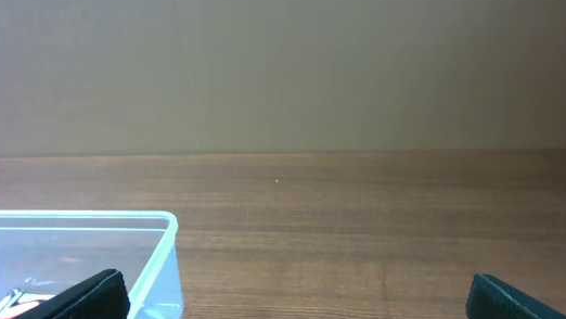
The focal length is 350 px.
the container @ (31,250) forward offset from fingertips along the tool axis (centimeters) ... 18.2
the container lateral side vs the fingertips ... left
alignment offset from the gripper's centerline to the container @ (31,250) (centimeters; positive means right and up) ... [-24.3, -13.5]
